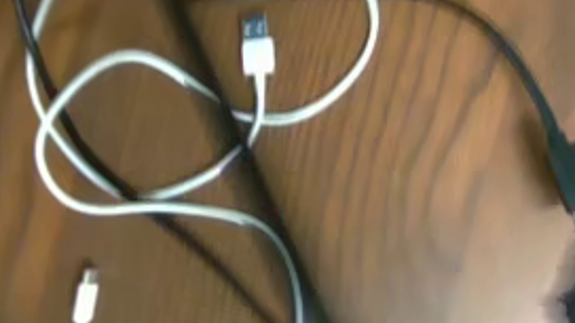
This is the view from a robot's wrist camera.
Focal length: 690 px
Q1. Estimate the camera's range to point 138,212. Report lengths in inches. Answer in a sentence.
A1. From the lens, point 138,212 is about 12.7 inches away.

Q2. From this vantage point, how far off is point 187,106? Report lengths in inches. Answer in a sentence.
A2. The camera is separated from point 187,106 by 12.6 inches.

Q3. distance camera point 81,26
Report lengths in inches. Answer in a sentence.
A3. The range from the camera to point 81,26 is 12.7 inches.

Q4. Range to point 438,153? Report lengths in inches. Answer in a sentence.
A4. The range from the camera to point 438,153 is 12.3 inches.

